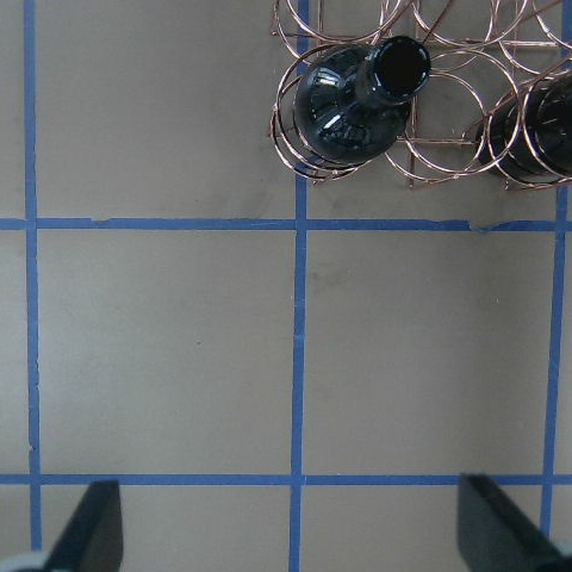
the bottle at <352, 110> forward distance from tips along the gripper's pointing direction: 16.4 centimeters
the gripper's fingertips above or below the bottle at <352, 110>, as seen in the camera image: below
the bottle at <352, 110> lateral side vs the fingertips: right
